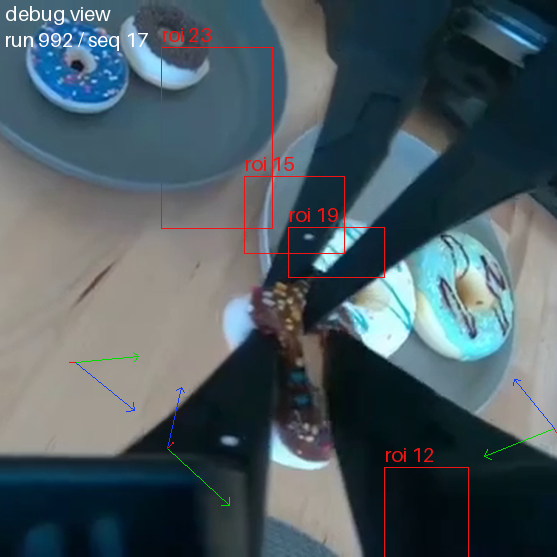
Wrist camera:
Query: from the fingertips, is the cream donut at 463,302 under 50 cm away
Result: yes
